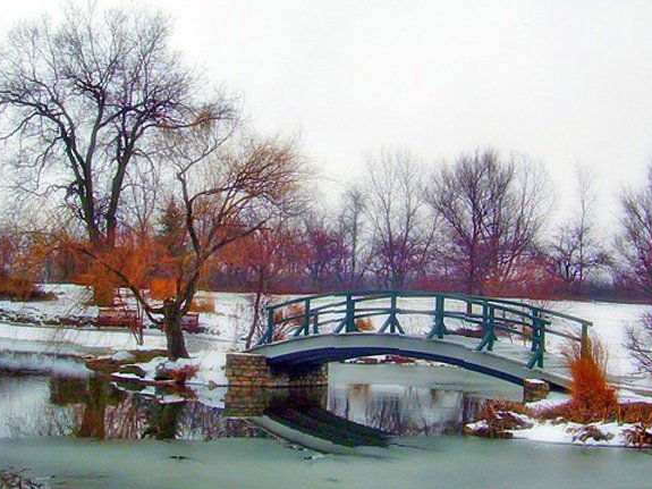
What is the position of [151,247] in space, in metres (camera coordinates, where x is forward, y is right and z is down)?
(18.92, -3.75, 0.07)

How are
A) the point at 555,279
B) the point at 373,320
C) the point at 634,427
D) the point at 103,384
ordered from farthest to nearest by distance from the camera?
1. the point at 373,320
2. the point at 555,279
3. the point at 103,384
4. the point at 634,427

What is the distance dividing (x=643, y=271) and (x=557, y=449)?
9204 mm

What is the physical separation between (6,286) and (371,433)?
1384 centimetres

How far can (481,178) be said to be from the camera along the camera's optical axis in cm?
2467

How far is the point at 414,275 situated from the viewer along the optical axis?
24163 millimetres

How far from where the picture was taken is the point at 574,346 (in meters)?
12.5

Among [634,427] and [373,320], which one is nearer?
[634,427]

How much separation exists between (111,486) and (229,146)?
38.4 ft

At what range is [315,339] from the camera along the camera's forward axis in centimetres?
1612

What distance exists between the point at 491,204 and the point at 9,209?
12.4 metres

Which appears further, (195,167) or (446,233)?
(446,233)

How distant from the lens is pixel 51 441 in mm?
10558

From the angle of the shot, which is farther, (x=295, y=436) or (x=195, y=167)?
(x=195, y=167)

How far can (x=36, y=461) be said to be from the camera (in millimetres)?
9290

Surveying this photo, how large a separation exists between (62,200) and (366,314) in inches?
325

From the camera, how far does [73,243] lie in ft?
60.9

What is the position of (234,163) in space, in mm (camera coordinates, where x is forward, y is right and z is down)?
(18555, -1929, -1690)

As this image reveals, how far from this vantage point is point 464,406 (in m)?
15.3

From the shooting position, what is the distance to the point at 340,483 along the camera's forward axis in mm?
8476

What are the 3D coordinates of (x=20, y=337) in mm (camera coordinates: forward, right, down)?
(25951, -9017, 2749)

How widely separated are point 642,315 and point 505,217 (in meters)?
6.65

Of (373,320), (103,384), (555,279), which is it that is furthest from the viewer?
(373,320)
